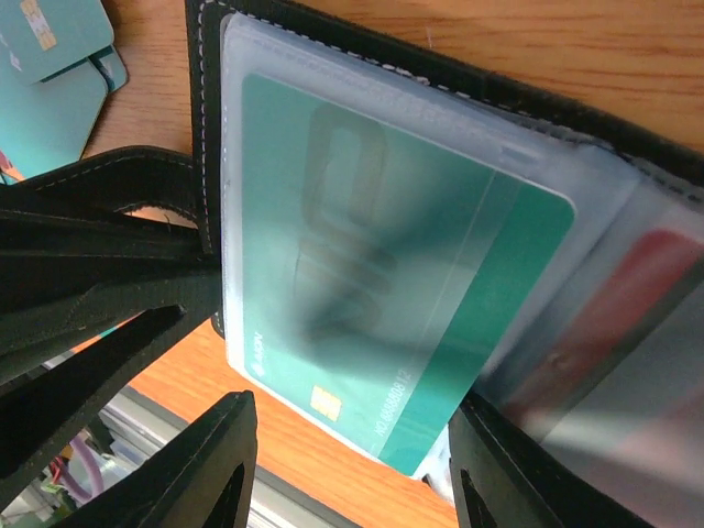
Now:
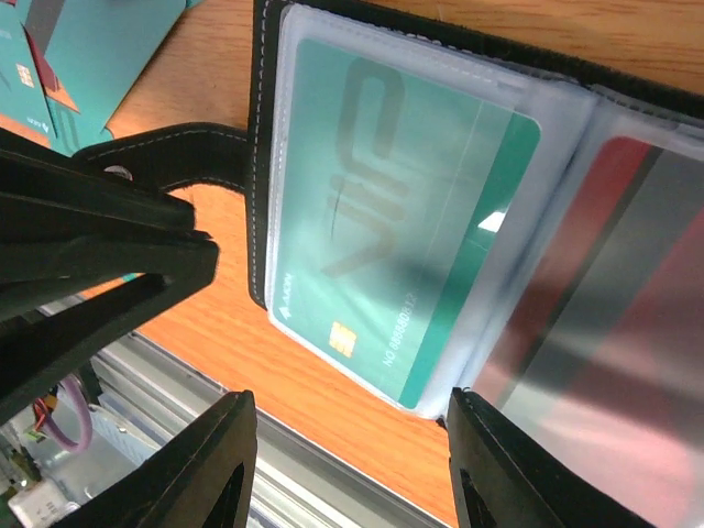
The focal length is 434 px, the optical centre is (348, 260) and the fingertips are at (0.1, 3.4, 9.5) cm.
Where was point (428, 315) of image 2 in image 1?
[425, 391]
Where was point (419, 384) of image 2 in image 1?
[417, 455]
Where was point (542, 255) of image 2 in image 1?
[553, 349]
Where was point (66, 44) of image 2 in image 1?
[6, 127]
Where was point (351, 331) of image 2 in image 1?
[335, 397]
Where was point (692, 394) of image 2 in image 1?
out of view
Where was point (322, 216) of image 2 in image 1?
[290, 278]
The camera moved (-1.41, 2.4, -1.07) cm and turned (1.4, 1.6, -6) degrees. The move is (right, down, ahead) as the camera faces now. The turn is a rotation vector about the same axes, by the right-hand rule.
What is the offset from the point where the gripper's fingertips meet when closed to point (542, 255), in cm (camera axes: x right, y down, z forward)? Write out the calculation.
Match in image 1: (553, 349)
Lens distortion: small
Corrected for the turn = (553, 349) rotated by (-1.4, -1.6, 6) degrees = (529, 379)
Parallax in y = 379 - 255 = 124 px
Pixels from centre = 379 - 260 = 119 px
Depth = (focal length × move down - pixels from centre × move ahead) / parallax = (434 × 2.4 - 119 × (-1.07)) / 124 = (1041.6 - (-127.33)) / 124 = 1168.93 / 124 = 9.4 cm
Right of the camera = (x - centre x) × depth / focal length = (542 - 348) × 9.4 / 434 = 4.2 cm
Down from the camera = (y - centre y) × depth / focal length = (255 - 260) × 9.4 / 434 = -0.1 cm
Offset = (right, down, depth) - fingertips = (4.2, -0.1, 9.4) - (0.1, 3.4, 9.5) = (4.1, -3.5, -0.1) cm
Between the fingers? no
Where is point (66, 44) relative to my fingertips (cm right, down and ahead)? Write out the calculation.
Match in image 1: (6, 127)
Lens distortion: small
Corrected for the turn = (6, 127) rotated by (-1.4, -1.6, 6) degrees = (4, 100)
Parallax in x = 4 - 66 = -62 px
Pixels from centre = 4 - 348 = -344 px
Depth = (focal length × move right - pixels from centre × move ahead) / parallax = (434 × (-1.41) - (-344) × (-1.07)) / (-62) = (-611.94 - 368.08) / (-62) = -980.02 / (-62) = 15.8 cm
Right of the camera ≈ -10.4 cm
Down from the camera ≈ -8.0 cm
Offset = (right, down, depth) - fingertips = (-10.4, -8.0, 15.8) - (0.1, 3.4, 9.5) = (-10.5, -11.4, 6.3) cm
Between the fingers? no
